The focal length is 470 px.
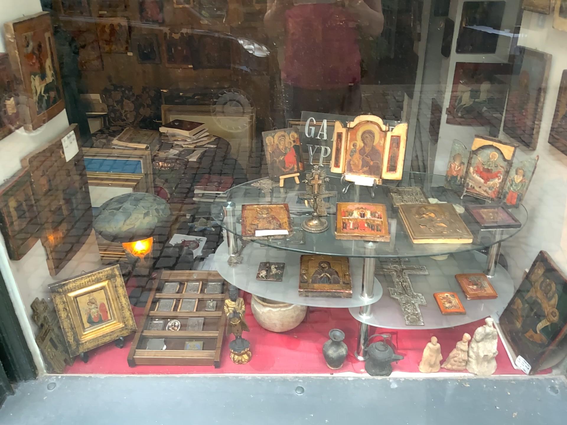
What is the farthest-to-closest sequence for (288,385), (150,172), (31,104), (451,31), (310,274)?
1. (310,274)
2. (288,385)
3. (31,104)
4. (150,172)
5. (451,31)

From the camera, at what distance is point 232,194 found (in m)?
1.38

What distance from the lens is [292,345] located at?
4.68 ft

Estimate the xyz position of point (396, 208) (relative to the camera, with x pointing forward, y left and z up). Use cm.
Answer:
(120, -30, 1)

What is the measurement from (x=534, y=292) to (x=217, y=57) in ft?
3.60

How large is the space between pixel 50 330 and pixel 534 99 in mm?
1325

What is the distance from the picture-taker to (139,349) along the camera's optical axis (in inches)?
55.3

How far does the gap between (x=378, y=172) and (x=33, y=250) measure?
921 mm

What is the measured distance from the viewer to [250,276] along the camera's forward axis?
4.66ft

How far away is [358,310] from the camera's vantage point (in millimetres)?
1322

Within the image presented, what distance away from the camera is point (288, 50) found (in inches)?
35.2

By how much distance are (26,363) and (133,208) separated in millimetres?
510

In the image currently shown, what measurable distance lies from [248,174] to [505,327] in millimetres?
944

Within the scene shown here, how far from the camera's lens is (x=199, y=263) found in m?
1.44

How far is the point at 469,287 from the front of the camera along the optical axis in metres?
1.37

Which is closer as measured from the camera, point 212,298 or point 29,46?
point 29,46

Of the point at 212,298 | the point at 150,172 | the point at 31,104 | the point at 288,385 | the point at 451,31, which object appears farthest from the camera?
the point at 212,298

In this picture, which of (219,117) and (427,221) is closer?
(219,117)

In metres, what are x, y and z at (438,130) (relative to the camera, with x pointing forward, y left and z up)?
(0.97, -0.33, 0.17)

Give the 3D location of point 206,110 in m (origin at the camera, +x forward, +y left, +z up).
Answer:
(0.95, 0.15, 0.21)

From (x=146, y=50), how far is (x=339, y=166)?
0.45 metres

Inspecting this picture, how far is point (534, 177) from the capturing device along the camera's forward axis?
1.39m
